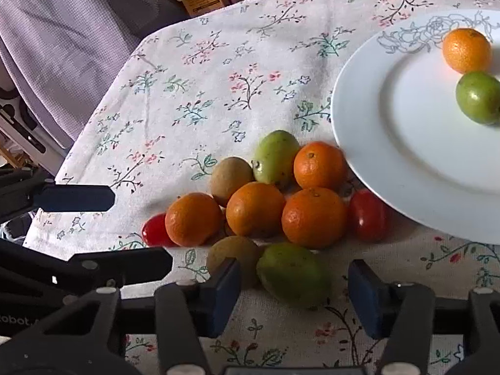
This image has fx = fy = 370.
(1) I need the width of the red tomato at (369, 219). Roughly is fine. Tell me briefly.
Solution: Somewhere near 2cm.
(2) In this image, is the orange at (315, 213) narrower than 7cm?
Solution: Yes
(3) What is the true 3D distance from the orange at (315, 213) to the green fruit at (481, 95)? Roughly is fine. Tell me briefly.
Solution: Just about 11cm.
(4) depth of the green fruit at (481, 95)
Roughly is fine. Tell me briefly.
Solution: I'd estimate 18cm.
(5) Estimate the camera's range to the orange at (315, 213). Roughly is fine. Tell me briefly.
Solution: It's about 17cm away.
